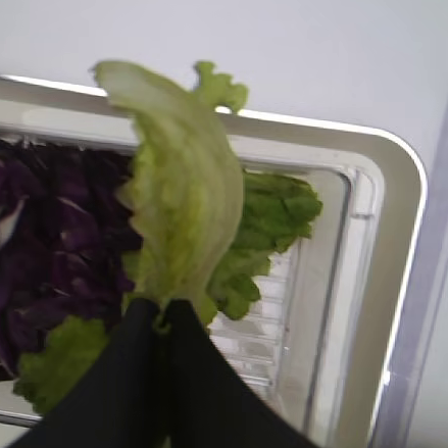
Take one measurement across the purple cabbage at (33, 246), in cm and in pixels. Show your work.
True size ≈ 10.5 cm
Endpoints: (24, 351), (43, 144)
Apparent size = √((43 - 24)² + (351 - 144)²) = 208 px
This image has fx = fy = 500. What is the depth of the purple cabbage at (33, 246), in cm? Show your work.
Depth = focal length · true size / apparent size = 500 · 10.5 / 208 = 25.2 cm
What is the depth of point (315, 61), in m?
0.25
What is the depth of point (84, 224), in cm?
24.1
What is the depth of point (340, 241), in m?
0.21
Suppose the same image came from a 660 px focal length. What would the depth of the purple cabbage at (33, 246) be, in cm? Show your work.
Depth = focal length · true size / apparent size = 660 · 10.5 / 208 = 33.3 cm
